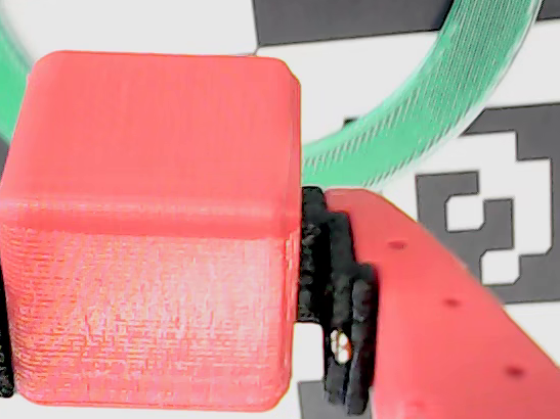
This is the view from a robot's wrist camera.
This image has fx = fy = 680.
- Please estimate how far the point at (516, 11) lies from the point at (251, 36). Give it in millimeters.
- Looks like 40 millimeters.
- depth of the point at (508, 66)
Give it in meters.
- It's about 0.100 meters away.
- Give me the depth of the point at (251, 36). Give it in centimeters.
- Depth: 10.1 centimeters.
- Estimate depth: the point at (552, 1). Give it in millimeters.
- It's roughly 96 millimeters from the lens.
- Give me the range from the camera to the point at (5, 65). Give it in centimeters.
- 10.5 centimeters from the camera.
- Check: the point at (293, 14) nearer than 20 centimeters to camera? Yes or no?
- Yes
